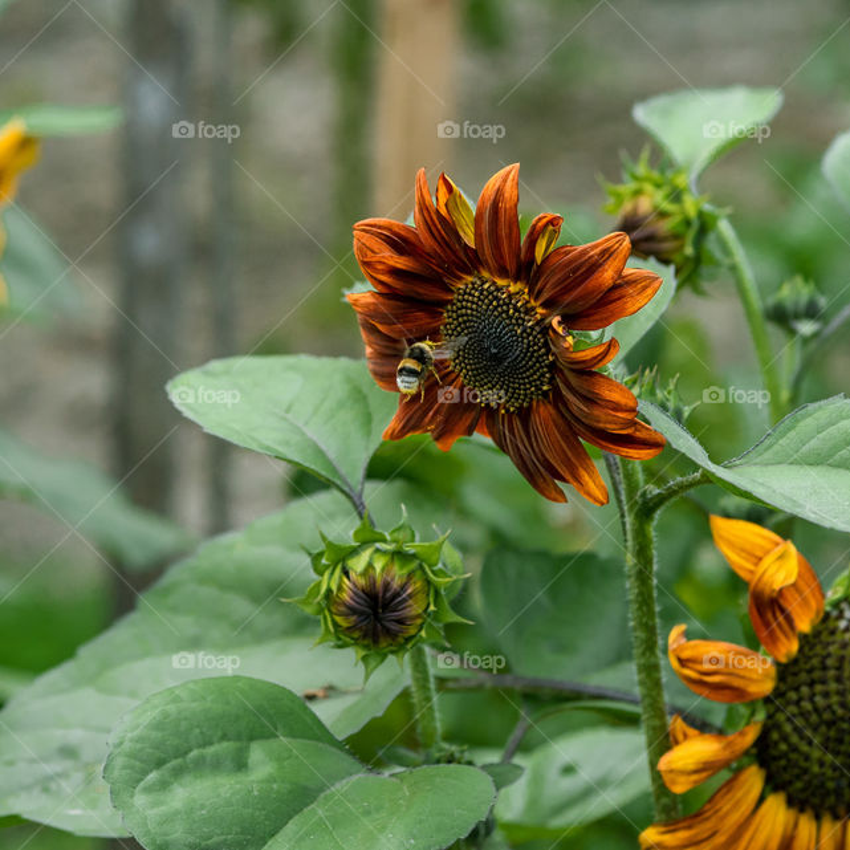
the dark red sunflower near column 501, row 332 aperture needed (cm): 9
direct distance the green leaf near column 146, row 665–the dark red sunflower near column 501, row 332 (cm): 16
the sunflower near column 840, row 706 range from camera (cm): 55
